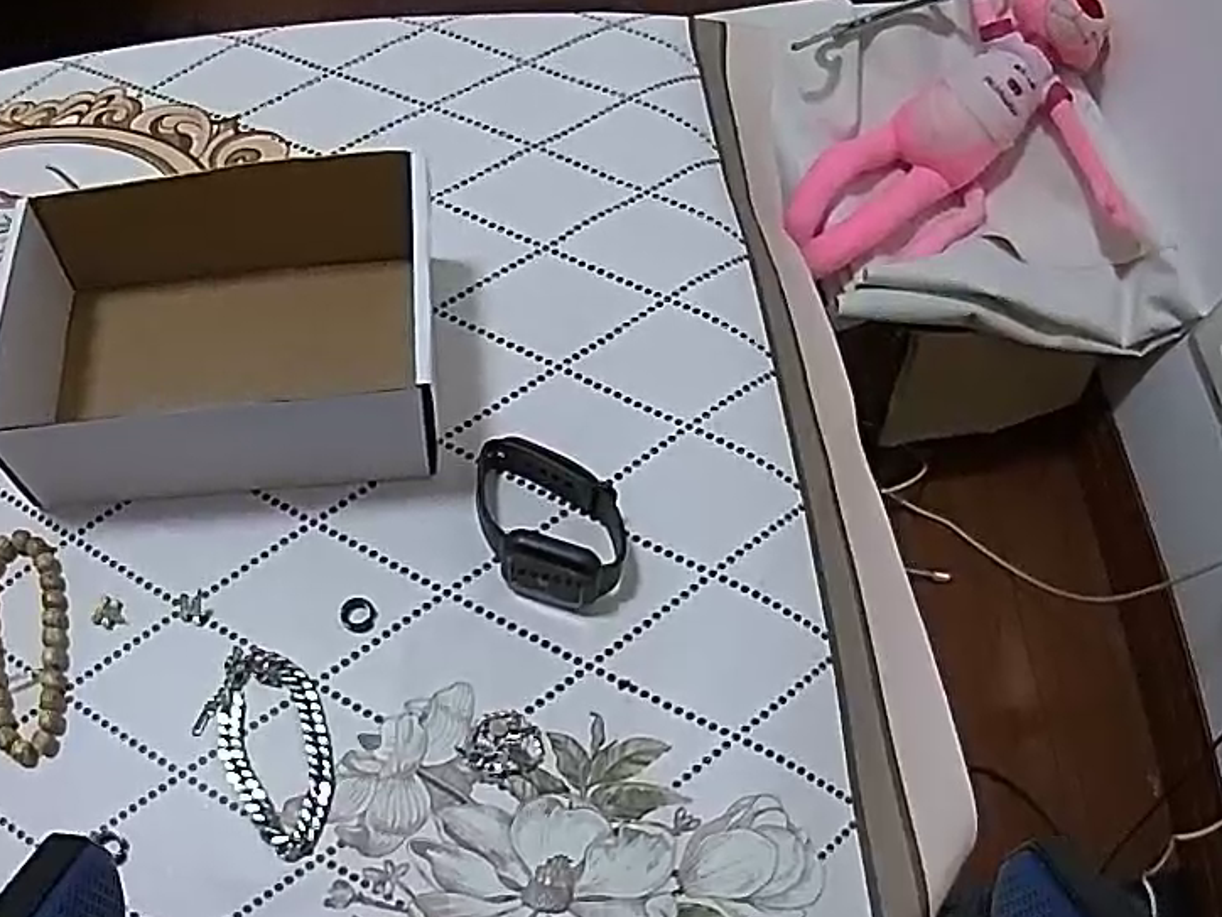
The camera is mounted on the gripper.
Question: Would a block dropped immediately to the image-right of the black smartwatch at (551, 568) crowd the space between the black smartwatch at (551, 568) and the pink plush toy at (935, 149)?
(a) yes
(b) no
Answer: (a)

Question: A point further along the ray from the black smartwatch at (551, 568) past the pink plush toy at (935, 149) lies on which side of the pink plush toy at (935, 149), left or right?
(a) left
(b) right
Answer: (b)

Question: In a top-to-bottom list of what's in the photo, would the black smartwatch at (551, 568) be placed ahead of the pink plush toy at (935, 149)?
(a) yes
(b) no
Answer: (b)

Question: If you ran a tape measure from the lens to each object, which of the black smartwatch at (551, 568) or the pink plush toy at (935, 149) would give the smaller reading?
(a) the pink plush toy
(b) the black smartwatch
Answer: (b)

